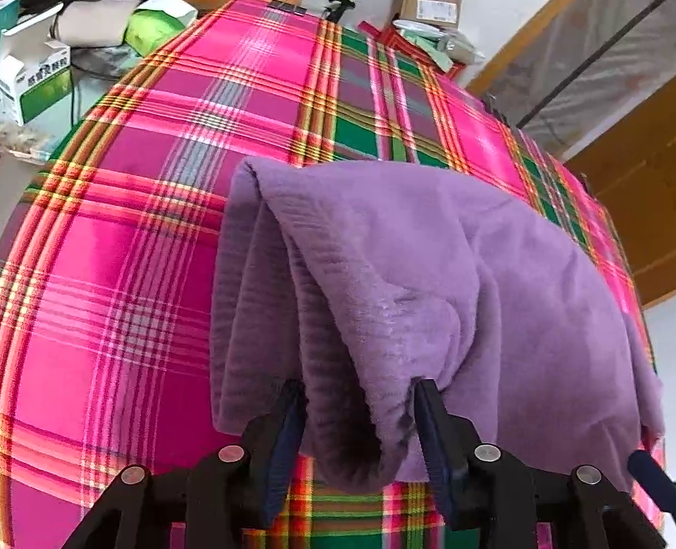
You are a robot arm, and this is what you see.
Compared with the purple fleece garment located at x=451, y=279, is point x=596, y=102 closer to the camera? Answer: nope
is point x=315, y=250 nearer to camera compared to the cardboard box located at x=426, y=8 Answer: yep
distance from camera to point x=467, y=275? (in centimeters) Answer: 16.7cm, roughly.
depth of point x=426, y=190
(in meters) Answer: It's 0.187m away.
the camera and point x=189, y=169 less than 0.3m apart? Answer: yep
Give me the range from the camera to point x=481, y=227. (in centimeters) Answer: It's roughly 19.2cm from the lens.
